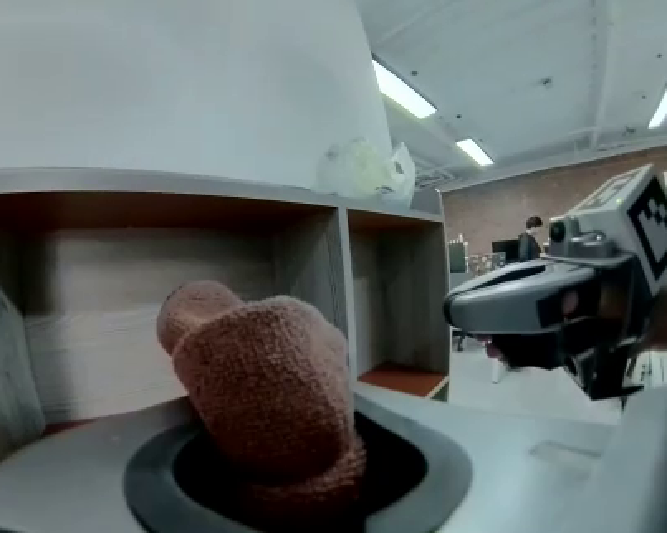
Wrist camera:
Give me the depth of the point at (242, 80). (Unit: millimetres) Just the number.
305
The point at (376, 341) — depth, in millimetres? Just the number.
490
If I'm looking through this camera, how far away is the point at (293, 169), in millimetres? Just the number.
370
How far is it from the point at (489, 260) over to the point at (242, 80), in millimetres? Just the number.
2610
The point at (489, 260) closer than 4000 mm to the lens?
Yes
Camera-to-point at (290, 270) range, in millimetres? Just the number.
304
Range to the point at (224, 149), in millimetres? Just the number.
288
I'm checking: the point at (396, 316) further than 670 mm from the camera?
No
